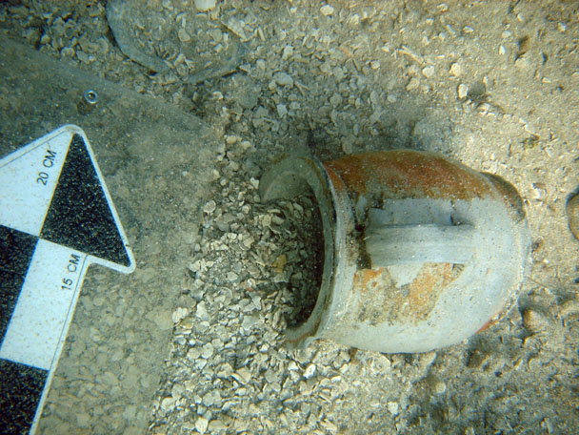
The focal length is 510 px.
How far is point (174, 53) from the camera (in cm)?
26.7
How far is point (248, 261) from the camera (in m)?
0.261
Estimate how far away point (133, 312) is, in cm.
23.8
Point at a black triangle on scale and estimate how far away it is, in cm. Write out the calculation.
Pixel: (83, 210)
Opposite edges: (72, 136), (97, 257)
Size in the image = √((97 − 72)² + (257 − 136)²) = 124 px
Actual size ≈ 5.3 cm
Distance from the camera = focal length × actual size / size in the image = 510 × 5.3 / 124 = 21.8 cm
